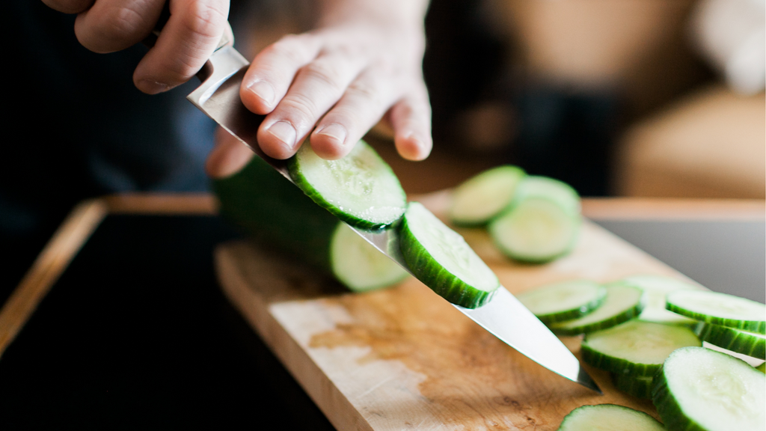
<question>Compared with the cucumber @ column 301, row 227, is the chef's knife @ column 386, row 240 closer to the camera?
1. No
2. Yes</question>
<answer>2</answer>
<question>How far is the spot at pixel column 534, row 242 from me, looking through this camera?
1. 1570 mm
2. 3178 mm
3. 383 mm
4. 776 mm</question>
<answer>3</answer>
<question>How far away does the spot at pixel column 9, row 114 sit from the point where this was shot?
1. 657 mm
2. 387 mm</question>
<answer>2</answer>
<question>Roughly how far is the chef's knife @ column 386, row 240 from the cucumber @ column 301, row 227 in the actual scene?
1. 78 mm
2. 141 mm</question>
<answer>1</answer>
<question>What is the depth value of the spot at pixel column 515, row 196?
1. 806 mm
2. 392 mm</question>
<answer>2</answer>
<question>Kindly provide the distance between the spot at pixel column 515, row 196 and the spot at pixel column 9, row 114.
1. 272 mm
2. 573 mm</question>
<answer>1</answer>
